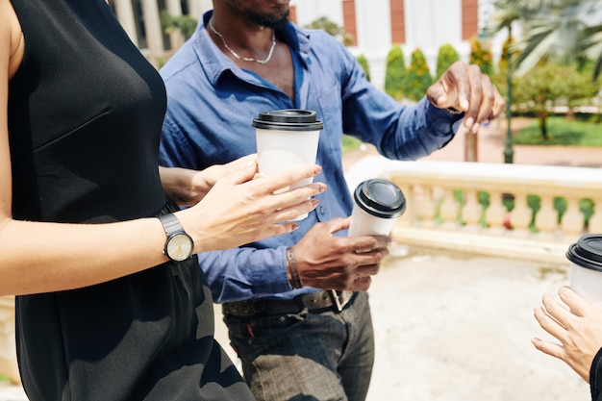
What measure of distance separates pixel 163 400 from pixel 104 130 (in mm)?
554

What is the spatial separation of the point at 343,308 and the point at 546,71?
699 inches

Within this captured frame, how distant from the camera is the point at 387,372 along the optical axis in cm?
355

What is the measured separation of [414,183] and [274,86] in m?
3.61

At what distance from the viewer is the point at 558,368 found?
3.42 metres

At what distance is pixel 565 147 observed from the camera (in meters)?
16.2

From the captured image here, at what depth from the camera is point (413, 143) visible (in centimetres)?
204

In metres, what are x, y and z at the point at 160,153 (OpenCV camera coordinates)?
(-0.43, -0.14, 1.72)

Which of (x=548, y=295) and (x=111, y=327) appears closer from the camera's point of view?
(x=111, y=327)

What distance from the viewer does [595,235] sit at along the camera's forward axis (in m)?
1.39

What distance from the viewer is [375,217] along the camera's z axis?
151 centimetres

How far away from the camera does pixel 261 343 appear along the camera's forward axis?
1.83m

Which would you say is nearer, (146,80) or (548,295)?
(146,80)

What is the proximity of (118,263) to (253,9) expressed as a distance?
110 centimetres

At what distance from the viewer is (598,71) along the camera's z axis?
9.87m

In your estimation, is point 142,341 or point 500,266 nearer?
point 142,341

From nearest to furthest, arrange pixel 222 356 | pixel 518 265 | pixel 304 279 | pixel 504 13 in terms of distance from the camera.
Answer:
pixel 222 356 < pixel 304 279 < pixel 518 265 < pixel 504 13

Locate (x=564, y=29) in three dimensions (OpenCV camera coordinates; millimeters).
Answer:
(5034, -3264, 10867)

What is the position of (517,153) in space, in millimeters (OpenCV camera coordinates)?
(6113, -1328, 16062)

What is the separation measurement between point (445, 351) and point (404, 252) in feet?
5.40

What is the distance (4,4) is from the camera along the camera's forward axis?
2.98 feet

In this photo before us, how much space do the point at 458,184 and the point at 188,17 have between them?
3043 cm

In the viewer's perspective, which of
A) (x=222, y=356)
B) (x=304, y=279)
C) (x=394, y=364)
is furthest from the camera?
(x=394, y=364)
